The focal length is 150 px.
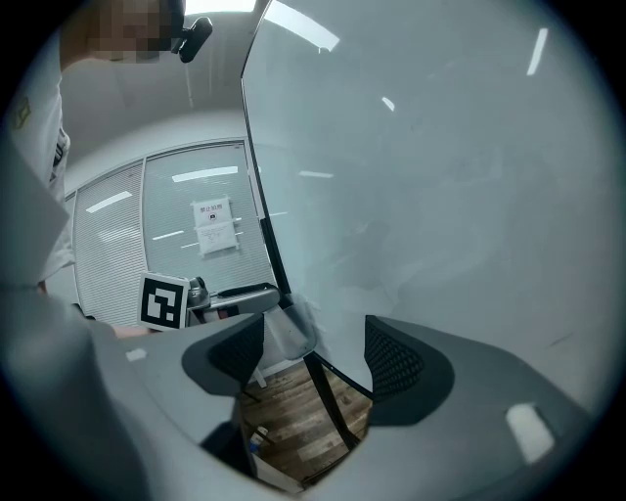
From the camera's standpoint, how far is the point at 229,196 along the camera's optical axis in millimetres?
1191

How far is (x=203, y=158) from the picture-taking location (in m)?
1.109

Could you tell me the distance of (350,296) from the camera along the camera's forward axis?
150 mm

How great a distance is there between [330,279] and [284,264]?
0.479ft

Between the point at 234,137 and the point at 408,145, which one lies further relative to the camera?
the point at 234,137

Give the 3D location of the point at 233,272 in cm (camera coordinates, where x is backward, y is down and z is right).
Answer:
(-113.8, 20.7, -66.8)

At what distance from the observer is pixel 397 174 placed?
0.081m

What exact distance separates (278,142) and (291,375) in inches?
62.83

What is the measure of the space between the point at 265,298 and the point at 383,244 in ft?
0.534

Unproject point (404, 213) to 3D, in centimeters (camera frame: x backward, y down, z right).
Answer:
(-8.5, -2.2, 5.8)

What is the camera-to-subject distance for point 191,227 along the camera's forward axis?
3.356 feet

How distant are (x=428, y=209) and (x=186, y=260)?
1431 millimetres

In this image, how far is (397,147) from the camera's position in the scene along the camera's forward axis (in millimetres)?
75

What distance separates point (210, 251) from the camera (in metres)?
1.074

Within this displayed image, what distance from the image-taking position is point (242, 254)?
118.7 cm

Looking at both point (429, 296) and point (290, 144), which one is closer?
point (429, 296)

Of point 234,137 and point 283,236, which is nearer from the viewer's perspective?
point 283,236

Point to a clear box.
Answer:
[294,332]
